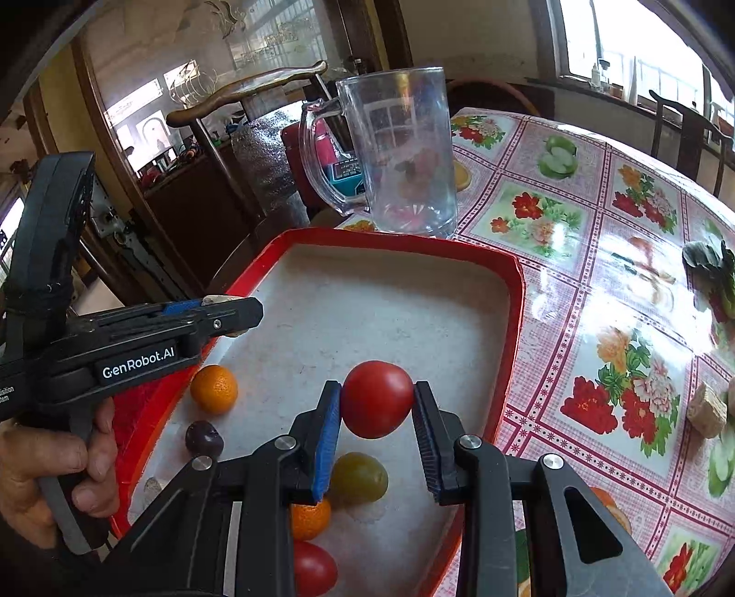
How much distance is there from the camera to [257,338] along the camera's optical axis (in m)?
0.207

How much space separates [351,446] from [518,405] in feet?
0.312

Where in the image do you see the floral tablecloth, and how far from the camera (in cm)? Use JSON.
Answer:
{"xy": [597, 285], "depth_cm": 17.1}

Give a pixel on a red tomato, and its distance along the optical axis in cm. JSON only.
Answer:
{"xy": [378, 398], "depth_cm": 10.6}

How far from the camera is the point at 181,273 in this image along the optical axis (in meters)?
0.949

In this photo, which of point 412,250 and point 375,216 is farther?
point 375,216

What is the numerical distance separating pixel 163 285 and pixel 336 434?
1165mm

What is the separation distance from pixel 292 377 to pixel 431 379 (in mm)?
89

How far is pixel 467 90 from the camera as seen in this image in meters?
1.147

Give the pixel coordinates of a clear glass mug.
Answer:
(395, 152)

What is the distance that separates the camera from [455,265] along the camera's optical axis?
0.195m

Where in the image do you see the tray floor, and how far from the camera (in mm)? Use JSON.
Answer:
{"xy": [368, 322], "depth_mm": 193}

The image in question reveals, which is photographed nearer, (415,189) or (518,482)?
(518,482)

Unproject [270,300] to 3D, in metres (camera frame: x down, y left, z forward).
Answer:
(-0.014, 0.088, 0.230)

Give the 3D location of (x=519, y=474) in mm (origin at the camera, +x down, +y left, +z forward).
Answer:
(47, -43, 66)

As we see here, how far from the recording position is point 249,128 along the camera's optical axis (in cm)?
46.0

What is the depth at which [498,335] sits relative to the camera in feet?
0.530

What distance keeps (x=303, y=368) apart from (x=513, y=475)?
0.145m

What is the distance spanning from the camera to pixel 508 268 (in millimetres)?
169

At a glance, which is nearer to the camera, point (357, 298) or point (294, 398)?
point (294, 398)

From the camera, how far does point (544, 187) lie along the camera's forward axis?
0.242 meters
